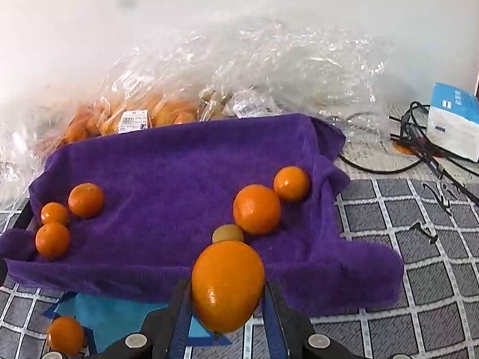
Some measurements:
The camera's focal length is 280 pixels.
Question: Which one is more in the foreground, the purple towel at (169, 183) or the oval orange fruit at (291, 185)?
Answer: the oval orange fruit

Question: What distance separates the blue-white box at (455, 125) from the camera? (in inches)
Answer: around 10.4 inches

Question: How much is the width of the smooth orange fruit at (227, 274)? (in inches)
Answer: around 1.2 inches

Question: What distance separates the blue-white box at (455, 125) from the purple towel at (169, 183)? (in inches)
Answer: around 14.8 inches

